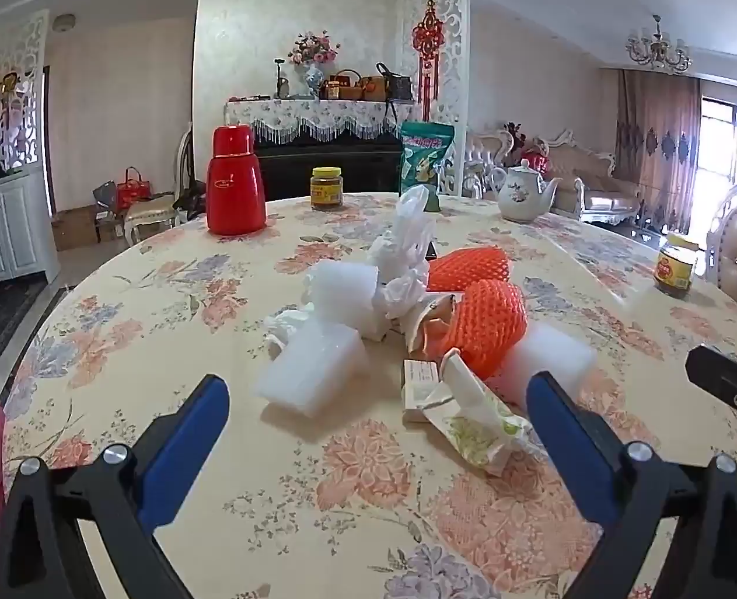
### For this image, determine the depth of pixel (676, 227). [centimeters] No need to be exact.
362

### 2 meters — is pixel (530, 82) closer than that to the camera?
no

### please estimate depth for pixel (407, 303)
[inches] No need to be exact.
14

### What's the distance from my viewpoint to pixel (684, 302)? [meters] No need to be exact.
0.47

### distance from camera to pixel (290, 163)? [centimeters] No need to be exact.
233

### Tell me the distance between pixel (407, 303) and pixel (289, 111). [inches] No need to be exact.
95

